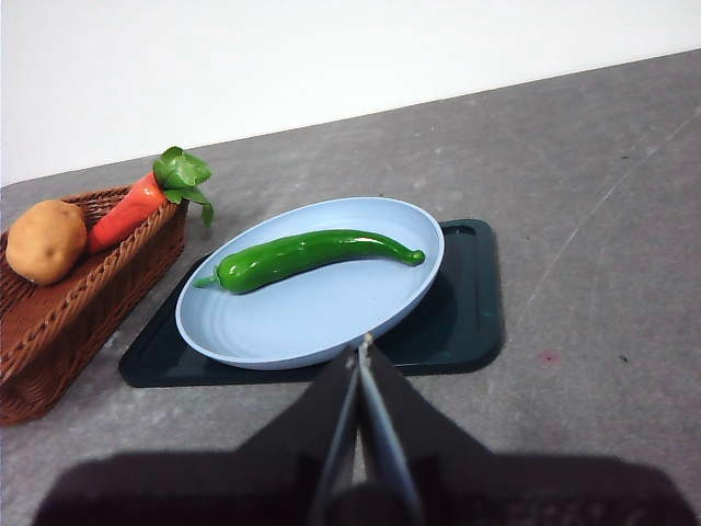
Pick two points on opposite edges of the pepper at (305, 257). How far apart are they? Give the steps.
Real size ≈ 14.4 cm
Edge pixels: (214, 272), (398, 243)
Size in pixels = sqrt((398 - 214)^2 + (272 - 243)^2) = 186 px
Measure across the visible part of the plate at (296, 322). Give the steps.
Real size ≈ 19.0 cm
Edge pixels: (186, 340), (439, 225)
Size in pixels = sqrt((439 - 186)^2 + (340 - 225)^2) = 278 px
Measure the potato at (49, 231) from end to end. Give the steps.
Real size ≈ 7.8 cm
Edge pixels: (25, 278), (65, 203)
Size in pixels = sqrt((65 - 25)^2 + (278 - 203)^2) = 85 px
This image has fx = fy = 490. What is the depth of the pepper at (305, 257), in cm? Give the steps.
Distance = focal length * real size / size in pixels = 490 * 14.4 / 186 = 37.9 cm
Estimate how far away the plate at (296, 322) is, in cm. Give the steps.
Distance = focal length * real size / size in pixels = 490 * 19.0 / 278 = 33.5 cm
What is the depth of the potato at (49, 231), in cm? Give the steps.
Distance = focal length * real size / size in pixels = 490 * 7.8 / 85 = 45.0 cm
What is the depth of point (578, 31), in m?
0.638
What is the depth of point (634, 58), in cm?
64.6
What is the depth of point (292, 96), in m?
0.742
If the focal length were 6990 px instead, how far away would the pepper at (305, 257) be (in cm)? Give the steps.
Distance = focal length * real size / size in pixels = 6990 * 14.4 / 186 = 541.2 cm
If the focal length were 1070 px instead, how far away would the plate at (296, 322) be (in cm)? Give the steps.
Distance = focal length * real size / size in pixels = 1070 * 19.0 / 278 = 73.1 cm
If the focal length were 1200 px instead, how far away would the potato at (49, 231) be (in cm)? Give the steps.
Distance = focal length * real size / size in pixels = 1200 * 7.8 / 85 = 110.1 cm
